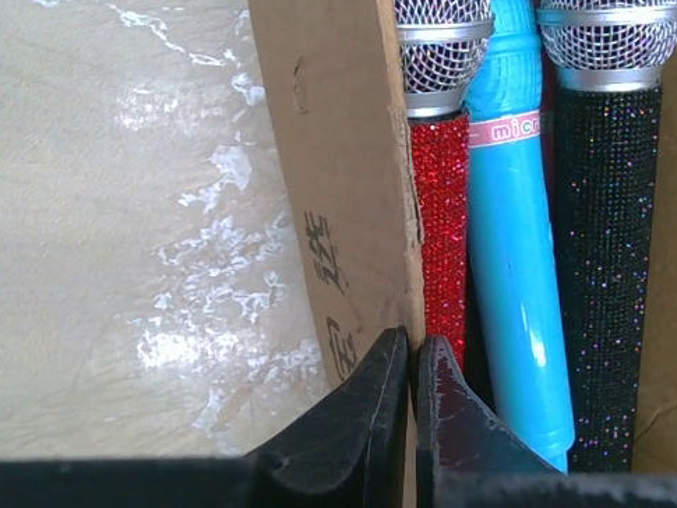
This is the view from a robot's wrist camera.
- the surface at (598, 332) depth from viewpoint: 9.1in
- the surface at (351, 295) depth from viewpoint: 7.4in
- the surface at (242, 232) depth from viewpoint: 11.4in
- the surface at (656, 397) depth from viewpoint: 9.6in
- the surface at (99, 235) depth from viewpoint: 11.2in
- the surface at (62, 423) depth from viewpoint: 11.9in
